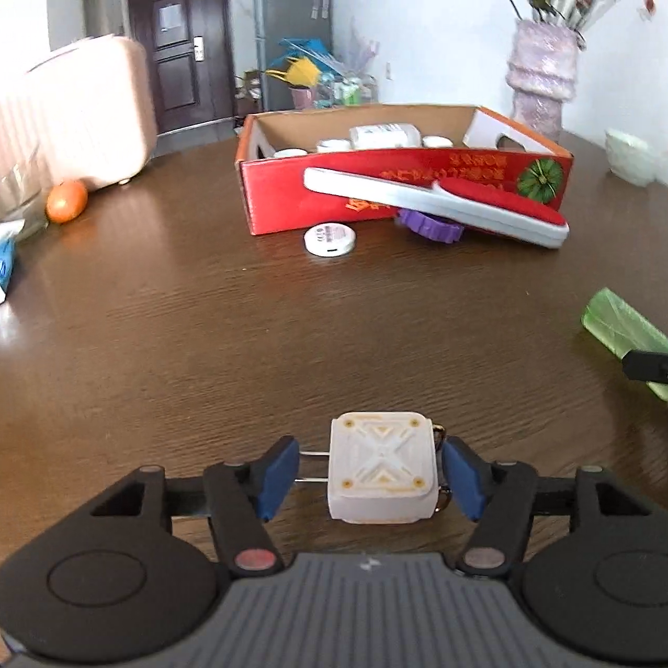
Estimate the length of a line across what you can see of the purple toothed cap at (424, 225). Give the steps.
True size ≈ 5.3 cm
Opposite edges: (397, 218), (460, 235)
Size in the image = √((460 - 397)² + (235 - 218)²) = 65 px
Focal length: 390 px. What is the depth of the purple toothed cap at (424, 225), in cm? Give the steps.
Distance = focal length × true size / size in the image = 390 × 5.3 / 65 = 31.8 cm
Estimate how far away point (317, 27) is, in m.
2.139
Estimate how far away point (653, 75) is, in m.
0.458
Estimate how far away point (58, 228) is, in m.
0.377
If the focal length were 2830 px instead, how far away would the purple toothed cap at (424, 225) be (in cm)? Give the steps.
Distance = focal length × true size / size in the image = 2830 × 5.3 / 65 = 230.8 cm
